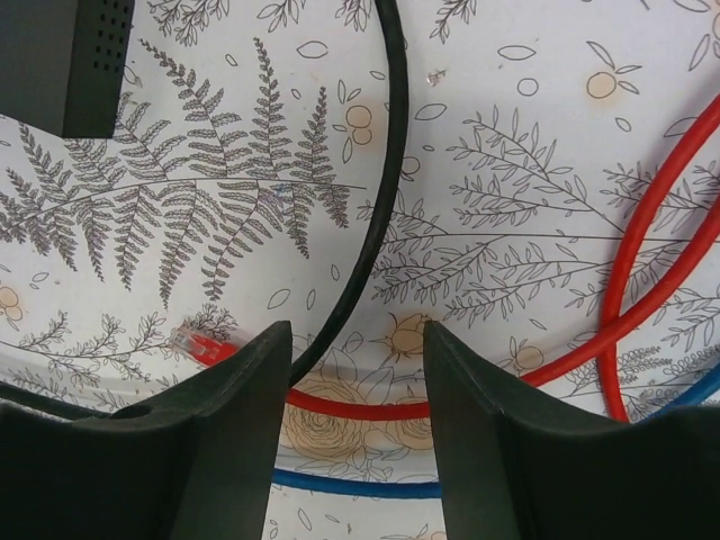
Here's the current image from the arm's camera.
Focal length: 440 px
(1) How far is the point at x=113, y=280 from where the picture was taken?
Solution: 187mm
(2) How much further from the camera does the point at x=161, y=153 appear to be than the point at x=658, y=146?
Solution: 26mm
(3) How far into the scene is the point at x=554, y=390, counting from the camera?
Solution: 170mm
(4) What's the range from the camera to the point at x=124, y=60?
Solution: 159mm
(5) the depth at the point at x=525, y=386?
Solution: 91mm
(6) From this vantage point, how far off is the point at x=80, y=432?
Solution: 43mm
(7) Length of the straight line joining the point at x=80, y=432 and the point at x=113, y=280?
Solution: 165mm
